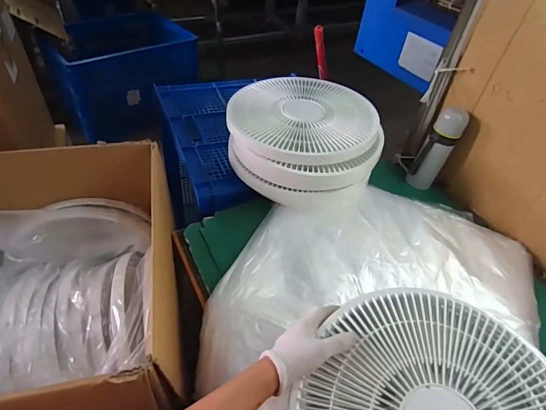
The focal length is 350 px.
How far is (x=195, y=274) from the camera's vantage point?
681 mm

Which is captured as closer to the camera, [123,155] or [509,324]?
[509,324]

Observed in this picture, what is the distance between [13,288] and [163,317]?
35.3 centimetres

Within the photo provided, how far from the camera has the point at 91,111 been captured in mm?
2128

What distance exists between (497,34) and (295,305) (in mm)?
690

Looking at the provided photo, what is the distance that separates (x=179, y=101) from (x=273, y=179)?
0.533m

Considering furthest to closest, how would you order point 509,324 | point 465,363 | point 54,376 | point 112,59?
point 112,59 > point 509,324 > point 54,376 > point 465,363

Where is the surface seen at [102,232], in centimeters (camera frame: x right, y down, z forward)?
(-38.7, 6.2, 79.4)

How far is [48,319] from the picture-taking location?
0.606 m

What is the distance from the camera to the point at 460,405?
0.419m

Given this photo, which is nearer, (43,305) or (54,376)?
(54,376)

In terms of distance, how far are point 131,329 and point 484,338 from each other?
53.8cm

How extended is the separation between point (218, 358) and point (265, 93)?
605 millimetres

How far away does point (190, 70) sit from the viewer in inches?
92.85

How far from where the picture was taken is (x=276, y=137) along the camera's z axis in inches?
29.45

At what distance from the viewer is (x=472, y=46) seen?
779 mm

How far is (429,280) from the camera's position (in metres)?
0.682

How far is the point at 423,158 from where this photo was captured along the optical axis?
885 mm

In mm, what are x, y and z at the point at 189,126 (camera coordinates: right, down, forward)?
(-241, -226, 1011)

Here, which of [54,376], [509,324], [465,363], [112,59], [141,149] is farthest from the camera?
[112,59]

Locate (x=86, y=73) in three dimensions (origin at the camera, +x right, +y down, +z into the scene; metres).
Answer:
(-1.076, -0.757, 2.013)

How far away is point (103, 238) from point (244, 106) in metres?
0.443
